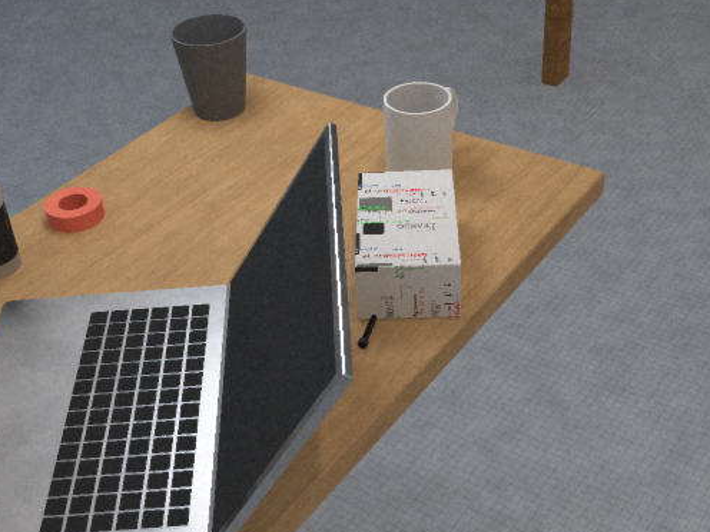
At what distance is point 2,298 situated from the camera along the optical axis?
105.5 cm

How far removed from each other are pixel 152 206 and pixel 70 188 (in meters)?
0.093

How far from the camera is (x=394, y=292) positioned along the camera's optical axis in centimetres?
97.6

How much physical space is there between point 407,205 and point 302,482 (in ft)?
1.027

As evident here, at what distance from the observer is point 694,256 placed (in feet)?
8.367

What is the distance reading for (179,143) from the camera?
4.199 ft

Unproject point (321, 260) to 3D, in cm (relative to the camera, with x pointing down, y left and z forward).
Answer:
(-0.4, 2.5, 80.0)

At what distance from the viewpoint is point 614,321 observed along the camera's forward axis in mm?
2380

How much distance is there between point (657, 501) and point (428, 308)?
3.807 feet

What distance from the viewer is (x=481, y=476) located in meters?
2.038

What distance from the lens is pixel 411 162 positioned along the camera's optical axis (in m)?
1.150

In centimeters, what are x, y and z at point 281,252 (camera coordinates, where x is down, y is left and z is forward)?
(-1.1, 6.2, 90.5)

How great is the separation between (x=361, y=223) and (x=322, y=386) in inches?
13.47

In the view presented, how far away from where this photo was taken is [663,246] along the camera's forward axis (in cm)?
258.9
